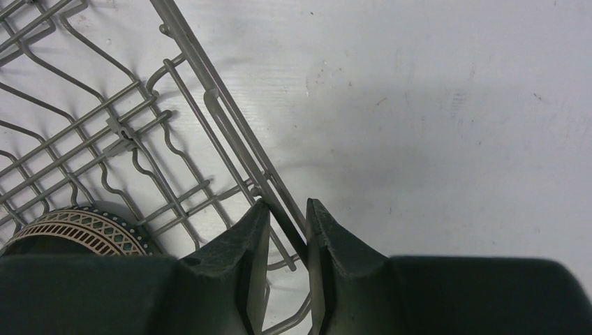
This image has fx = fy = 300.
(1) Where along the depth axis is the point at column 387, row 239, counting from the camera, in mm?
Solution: Around 228 mm.
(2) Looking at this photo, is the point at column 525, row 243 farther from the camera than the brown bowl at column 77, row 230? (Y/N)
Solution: Y.
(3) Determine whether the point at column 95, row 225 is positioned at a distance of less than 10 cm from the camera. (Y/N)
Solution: N.
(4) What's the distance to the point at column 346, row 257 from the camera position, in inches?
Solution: Around 3.0 in.
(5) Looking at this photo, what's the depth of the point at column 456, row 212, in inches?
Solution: Around 8.7 in.
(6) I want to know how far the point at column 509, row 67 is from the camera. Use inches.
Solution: Around 8.0 in.
